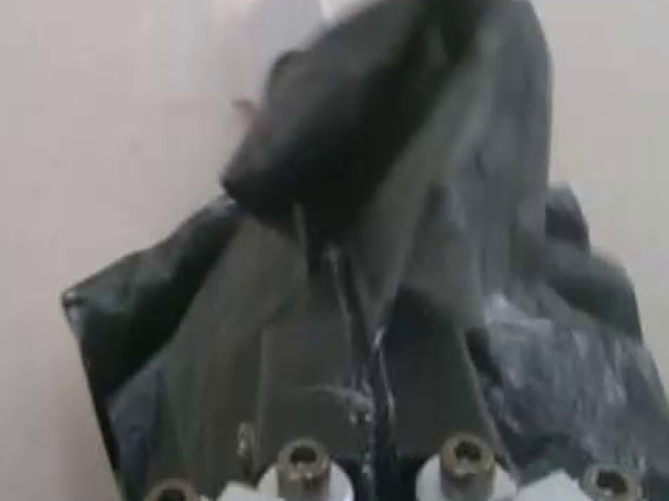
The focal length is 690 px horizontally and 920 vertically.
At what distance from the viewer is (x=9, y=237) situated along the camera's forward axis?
295 mm

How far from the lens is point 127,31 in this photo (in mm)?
317

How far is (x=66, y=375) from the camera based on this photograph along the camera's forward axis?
309mm

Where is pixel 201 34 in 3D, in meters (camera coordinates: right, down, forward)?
(-0.065, -0.080, 0.333)

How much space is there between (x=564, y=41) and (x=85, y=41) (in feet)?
0.992

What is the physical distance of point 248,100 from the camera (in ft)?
1.134

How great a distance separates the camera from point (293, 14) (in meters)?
0.353

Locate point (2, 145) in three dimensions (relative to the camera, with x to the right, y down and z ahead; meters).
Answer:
(-0.147, -0.035, 0.293)

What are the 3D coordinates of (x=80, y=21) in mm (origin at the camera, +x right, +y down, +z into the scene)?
(-117, -79, 308)

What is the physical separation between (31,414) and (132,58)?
0.432ft

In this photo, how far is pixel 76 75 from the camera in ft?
1.007

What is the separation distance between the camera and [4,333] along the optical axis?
295 millimetres

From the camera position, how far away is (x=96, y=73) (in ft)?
1.020

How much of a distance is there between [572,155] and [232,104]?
0.787ft

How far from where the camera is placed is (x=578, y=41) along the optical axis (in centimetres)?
45.9
